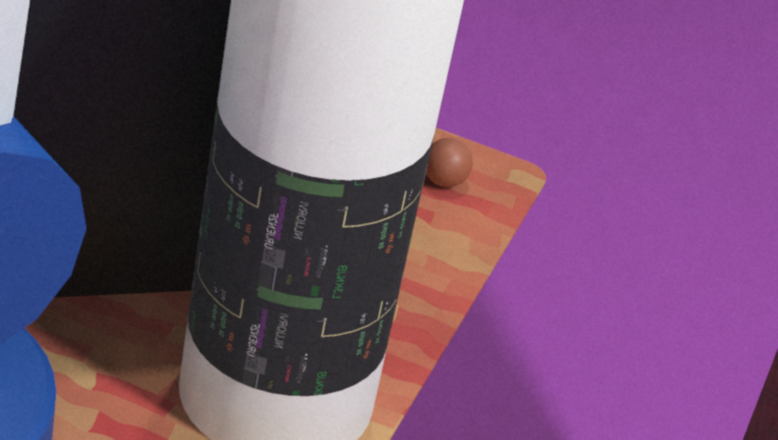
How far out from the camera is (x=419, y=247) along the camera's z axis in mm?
984

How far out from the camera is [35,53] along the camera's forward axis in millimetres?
821

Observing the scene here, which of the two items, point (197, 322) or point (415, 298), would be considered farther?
point (415, 298)

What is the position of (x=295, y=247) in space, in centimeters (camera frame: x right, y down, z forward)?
(-3.7, 1.1, 77.6)

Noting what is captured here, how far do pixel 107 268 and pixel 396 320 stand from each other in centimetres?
13.9

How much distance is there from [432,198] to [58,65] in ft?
0.837

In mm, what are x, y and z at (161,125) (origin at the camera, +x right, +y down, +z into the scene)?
(-100, -42, 862)

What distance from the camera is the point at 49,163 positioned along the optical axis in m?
0.705

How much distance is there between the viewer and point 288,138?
0.747 metres

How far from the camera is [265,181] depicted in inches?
30.01

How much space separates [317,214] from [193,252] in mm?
162

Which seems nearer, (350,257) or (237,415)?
(350,257)

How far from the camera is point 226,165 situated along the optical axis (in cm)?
77.6

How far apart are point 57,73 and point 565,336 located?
136.8 cm

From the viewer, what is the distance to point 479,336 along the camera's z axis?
83.46 inches

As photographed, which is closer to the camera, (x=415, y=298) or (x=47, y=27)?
(x=47, y=27)

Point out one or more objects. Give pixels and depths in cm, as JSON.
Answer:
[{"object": "ball", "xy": [449, 162], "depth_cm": 101.0}]

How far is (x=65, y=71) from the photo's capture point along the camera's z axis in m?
0.831
